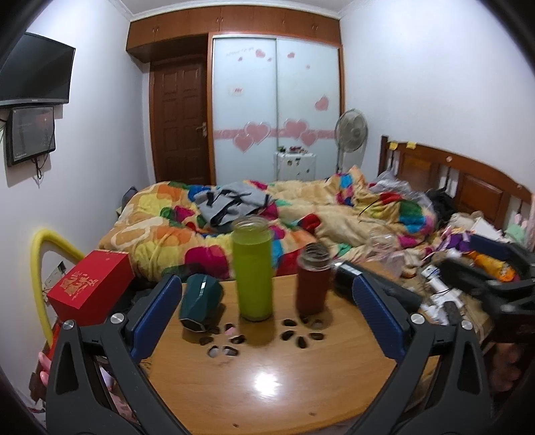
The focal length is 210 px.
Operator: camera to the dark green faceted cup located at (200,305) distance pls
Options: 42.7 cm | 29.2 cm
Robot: 29.2 cm
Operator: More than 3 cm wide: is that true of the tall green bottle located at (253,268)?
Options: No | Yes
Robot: Yes
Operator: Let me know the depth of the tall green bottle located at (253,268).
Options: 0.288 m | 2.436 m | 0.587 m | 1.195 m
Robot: 0.288 m
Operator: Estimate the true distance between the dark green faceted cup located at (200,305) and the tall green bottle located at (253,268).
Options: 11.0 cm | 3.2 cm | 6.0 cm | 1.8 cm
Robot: 11.0 cm
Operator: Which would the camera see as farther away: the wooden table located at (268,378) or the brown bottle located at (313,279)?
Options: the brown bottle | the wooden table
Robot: the brown bottle
